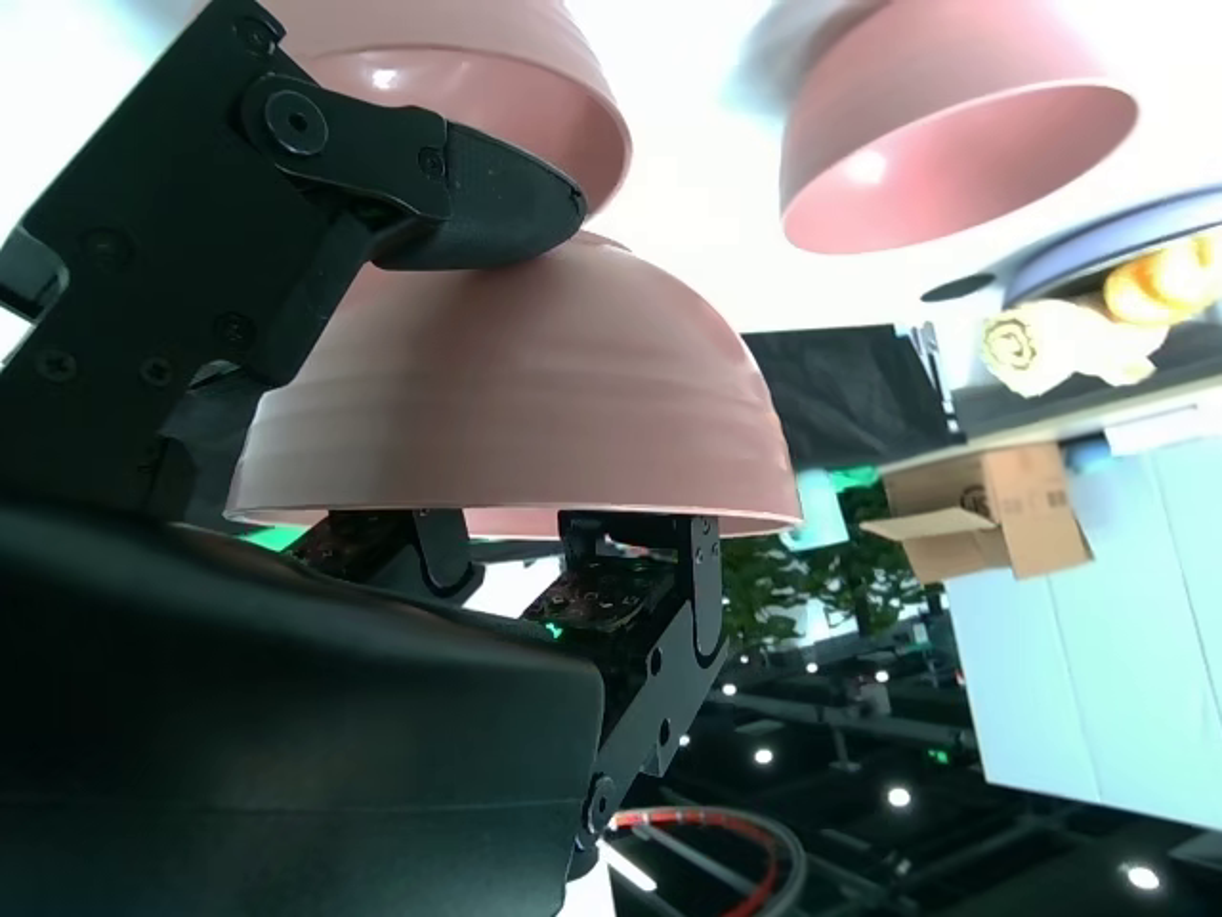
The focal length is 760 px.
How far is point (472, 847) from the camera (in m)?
0.07
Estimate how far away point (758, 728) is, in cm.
576.5
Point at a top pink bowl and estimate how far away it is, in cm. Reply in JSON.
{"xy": [1041, 109], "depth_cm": 25.4}
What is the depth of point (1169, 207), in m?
0.46
